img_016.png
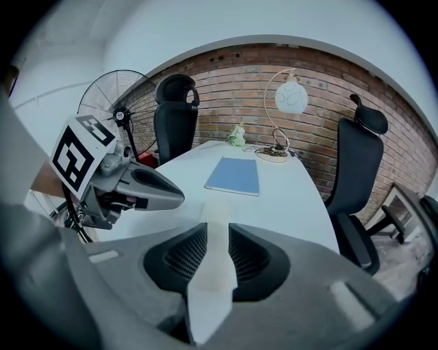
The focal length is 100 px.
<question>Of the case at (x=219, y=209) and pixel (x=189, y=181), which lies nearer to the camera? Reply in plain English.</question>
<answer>It's the case at (x=219, y=209).</answer>
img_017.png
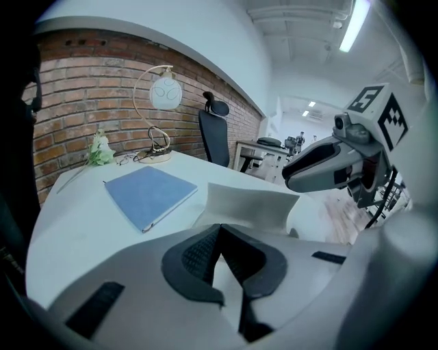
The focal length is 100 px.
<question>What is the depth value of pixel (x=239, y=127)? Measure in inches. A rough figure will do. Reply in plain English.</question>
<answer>I'd say 61 in.</answer>
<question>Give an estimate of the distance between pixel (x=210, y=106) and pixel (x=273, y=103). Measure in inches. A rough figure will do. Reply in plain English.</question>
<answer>It comes to 99 in.</answer>
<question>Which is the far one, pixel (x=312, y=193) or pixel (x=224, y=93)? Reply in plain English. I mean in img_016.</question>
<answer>Pixel (x=224, y=93) is further away.</answer>
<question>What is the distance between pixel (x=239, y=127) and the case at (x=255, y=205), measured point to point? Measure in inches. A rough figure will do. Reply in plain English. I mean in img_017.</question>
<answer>approx 64 in</answer>
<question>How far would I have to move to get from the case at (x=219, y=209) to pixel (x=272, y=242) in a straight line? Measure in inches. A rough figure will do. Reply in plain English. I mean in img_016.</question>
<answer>Around 7 in.</answer>
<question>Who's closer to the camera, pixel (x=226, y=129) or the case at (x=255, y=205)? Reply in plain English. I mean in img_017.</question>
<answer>The case at (x=255, y=205), it seems.</answer>
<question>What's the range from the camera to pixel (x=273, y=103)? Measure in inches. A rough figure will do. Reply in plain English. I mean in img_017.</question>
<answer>87 in or so.</answer>
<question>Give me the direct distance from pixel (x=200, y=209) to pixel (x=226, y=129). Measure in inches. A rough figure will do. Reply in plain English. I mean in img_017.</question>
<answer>Looks like 37 in.</answer>
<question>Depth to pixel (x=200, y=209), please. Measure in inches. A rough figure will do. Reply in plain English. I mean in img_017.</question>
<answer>Estimated at 7 in.</answer>
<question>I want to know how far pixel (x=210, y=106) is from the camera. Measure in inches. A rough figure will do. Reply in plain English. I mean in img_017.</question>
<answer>That's 26 in.</answer>
